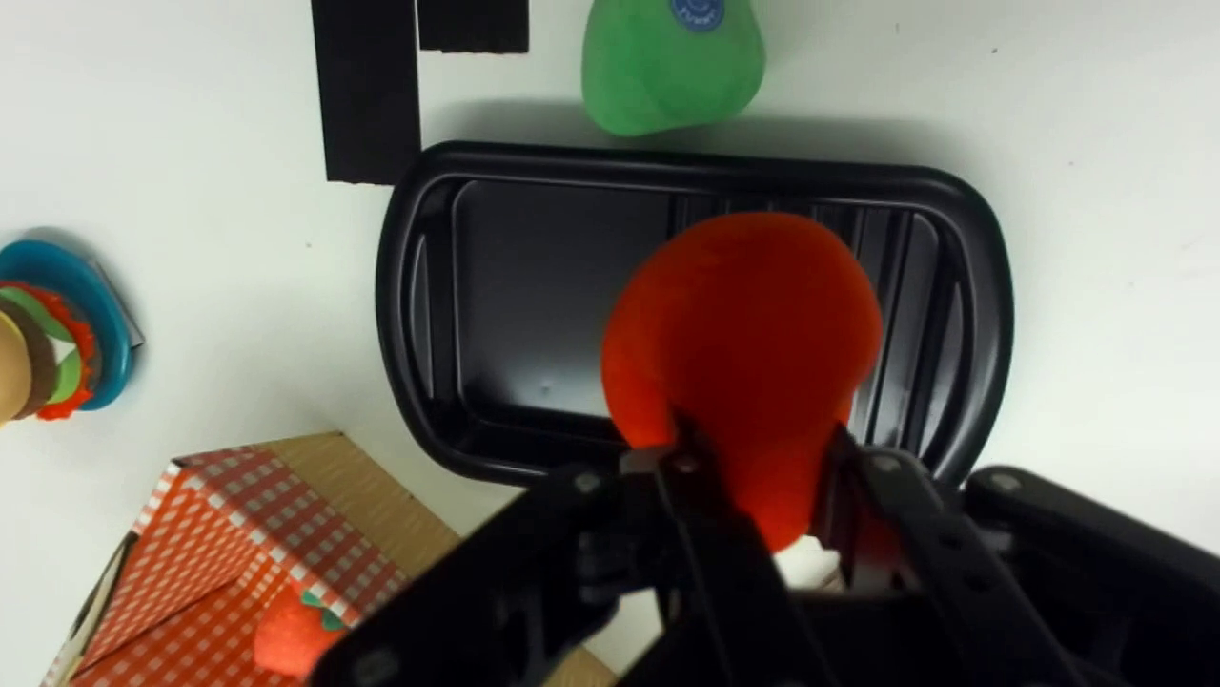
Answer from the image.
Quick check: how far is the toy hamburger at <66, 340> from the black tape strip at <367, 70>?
8.8 inches
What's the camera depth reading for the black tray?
12.7 inches
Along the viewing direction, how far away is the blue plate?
14.7 inches
